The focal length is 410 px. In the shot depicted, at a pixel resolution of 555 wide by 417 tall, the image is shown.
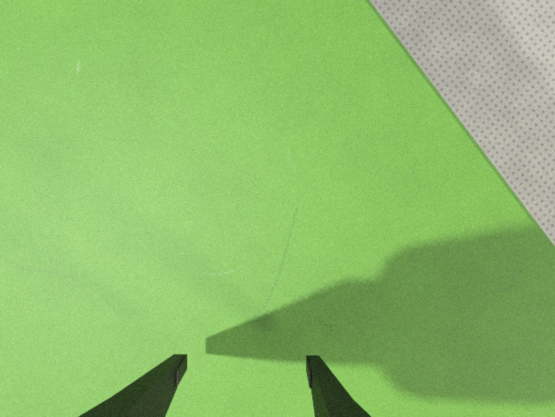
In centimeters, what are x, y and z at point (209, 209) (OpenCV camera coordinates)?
(-2.5, 0.0, 15.4)

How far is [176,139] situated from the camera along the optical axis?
0.504ft

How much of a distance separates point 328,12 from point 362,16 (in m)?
0.01

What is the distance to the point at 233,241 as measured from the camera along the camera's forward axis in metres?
0.15

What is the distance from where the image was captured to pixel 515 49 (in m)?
1.01

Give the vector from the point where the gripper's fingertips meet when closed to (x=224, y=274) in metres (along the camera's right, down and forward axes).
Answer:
(-0.009, -0.028, 0.010)

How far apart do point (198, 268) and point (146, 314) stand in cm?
2.7

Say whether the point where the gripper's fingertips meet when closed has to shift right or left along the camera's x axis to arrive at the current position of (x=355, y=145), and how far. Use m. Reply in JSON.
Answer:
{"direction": "right", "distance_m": 0.039}

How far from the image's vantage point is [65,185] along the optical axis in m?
0.16

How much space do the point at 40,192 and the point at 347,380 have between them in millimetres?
135

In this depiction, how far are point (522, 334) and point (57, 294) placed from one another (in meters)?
0.17

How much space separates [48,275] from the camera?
0.16 m

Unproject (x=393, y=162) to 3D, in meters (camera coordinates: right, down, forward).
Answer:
(0.041, -0.017, 0.148)

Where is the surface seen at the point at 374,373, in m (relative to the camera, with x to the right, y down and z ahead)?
(0.035, 0.060, 0.152)

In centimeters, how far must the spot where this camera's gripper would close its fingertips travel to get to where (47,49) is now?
13.6

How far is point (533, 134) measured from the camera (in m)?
1.01

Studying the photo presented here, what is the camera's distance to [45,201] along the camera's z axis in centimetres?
15.8

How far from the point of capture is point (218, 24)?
151 millimetres

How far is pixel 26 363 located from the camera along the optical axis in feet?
0.53

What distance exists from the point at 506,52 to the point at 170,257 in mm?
1117

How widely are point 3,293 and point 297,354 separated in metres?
0.12
